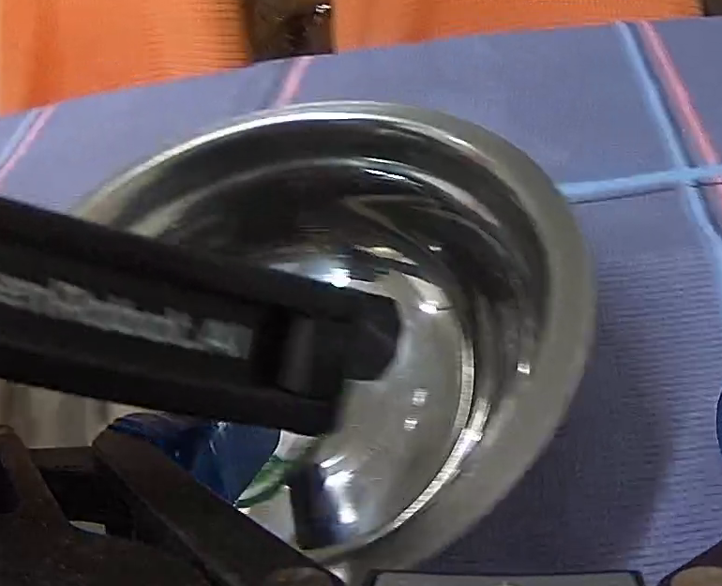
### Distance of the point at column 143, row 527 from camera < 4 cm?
no

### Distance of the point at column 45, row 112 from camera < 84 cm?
yes

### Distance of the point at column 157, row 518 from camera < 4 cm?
no

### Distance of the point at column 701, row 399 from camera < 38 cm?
yes

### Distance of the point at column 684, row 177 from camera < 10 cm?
no

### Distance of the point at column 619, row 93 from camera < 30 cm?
yes

